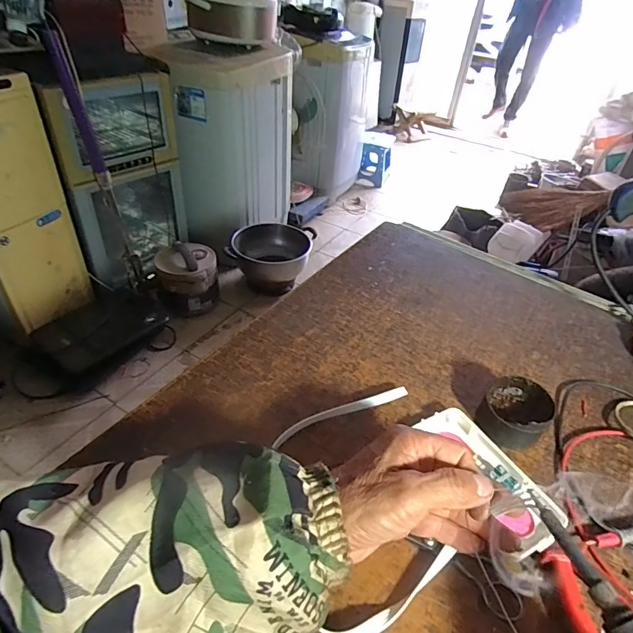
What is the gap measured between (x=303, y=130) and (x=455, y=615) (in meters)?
2.093

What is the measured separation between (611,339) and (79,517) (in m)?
0.578

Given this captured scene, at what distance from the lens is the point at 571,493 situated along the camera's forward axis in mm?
372

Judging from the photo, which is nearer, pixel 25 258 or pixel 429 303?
pixel 429 303

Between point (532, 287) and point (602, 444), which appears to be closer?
point (602, 444)

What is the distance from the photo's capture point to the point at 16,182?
1.055 m

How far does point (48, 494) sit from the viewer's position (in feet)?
0.861

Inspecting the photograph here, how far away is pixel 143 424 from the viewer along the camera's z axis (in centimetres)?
37.0

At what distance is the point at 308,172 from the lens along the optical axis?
2239mm

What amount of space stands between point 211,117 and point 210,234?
425mm

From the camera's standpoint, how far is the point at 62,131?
1.152 meters

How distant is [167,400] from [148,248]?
1.569m

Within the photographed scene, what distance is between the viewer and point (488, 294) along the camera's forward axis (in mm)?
577

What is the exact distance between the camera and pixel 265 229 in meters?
1.772

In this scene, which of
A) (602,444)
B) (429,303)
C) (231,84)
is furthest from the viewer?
(231,84)

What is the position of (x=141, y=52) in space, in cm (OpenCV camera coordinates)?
(-53.0, -79.6, 131.5)

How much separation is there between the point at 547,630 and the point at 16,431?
53.92 inches

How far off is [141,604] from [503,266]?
1.976 ft

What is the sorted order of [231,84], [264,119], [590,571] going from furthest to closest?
1. [264,119]
2. [231,84]
3. [590,571]

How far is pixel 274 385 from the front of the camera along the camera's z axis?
42.4 centimetres

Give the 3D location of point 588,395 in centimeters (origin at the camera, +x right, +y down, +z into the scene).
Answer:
(28.5, 8.3, 45.7)

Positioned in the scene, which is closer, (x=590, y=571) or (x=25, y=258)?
(x=590, y=571)

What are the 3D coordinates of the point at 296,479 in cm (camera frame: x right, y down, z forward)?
(-1.2, 10.1, 27.1)
